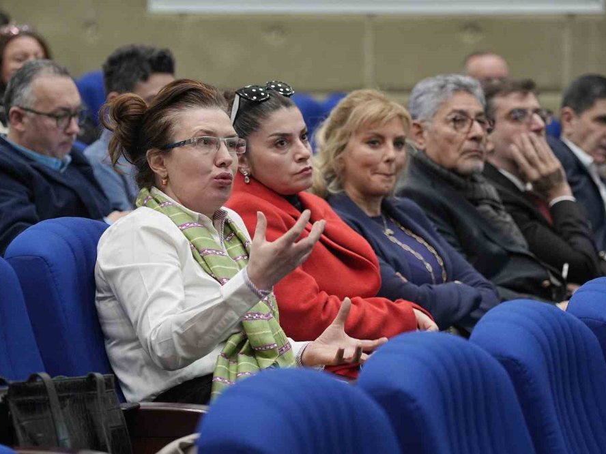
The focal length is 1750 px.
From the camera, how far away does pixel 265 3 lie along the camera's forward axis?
33.3 feet

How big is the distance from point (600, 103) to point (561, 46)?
7.43ft

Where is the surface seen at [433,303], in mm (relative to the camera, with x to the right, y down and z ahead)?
(377, 220, 5045)

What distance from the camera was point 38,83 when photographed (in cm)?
549

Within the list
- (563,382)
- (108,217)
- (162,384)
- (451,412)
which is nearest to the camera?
(451,412)

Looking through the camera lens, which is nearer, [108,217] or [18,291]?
[18,291]

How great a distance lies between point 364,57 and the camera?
10.4m

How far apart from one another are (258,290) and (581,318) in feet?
2.31

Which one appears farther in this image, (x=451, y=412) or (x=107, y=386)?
(x=107, y=386)

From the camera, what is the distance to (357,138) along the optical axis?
17.7 ft

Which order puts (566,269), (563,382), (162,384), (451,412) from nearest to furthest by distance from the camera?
(451,412) → (563,382) → (162,384) → (566,269)

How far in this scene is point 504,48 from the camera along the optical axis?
34.4 ft

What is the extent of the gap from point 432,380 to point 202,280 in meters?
1.37

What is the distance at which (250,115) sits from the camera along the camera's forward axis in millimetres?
4549

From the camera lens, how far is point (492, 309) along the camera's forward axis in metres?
3.06

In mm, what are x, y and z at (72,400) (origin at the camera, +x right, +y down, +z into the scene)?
(-390, 294, 2966)

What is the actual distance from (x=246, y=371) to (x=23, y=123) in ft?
6.94

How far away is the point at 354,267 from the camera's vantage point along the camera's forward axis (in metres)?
4.76

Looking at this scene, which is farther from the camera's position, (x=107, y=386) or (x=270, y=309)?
(x=270, y=309)

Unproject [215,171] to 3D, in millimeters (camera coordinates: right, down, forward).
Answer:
(-186, -118, 3714)

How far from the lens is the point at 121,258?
11.5 ft

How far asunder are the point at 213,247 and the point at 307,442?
6.18ft

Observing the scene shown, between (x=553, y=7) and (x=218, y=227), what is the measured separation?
22.3 ft
